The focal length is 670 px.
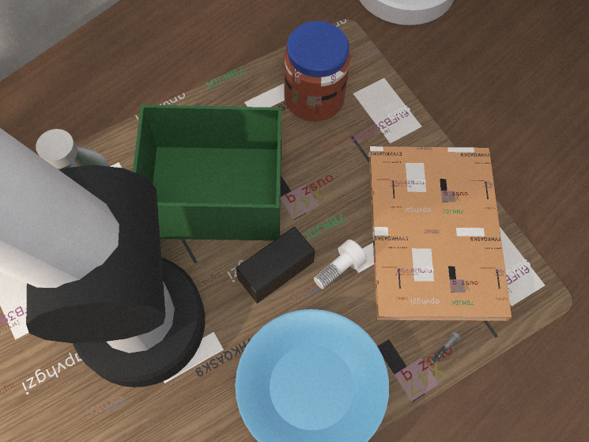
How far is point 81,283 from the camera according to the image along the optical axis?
0.460 metres

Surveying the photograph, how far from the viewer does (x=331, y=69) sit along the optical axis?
2.325 ft

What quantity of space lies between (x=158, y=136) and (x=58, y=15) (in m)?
0.311

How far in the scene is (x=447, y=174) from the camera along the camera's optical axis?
2.475 ft

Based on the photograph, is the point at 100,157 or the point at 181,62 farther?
the point at 181,62

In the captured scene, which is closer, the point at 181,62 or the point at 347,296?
the point at 347,296

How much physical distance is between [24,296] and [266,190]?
10.95 inches

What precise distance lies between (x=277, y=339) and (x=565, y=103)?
45.7 centimetres

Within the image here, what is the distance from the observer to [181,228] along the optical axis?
2.309ft

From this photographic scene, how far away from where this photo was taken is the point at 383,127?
794 mm

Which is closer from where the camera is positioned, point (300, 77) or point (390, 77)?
point (300, 77)

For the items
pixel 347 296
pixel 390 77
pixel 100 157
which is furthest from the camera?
pixel 390 77

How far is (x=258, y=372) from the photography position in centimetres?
66.3

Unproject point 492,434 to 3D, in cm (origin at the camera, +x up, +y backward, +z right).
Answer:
(-20.8, -65.4, 19.4)

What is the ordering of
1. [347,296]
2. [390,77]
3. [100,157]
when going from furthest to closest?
1. [390,77]
2. [347,296]
3. [100,157]

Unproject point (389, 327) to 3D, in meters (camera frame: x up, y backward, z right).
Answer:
(-0.110, -0.695, 0.098)

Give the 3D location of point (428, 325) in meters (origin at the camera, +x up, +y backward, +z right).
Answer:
(-0.108, -0.696, 0.139)

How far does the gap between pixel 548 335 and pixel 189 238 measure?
392 millimetres

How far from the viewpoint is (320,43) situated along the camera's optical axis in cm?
71.9

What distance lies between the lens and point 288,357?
26.62 inches

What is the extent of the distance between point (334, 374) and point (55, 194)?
1.176 ft

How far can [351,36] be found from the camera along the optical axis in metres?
0.849

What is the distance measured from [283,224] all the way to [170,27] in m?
0.307
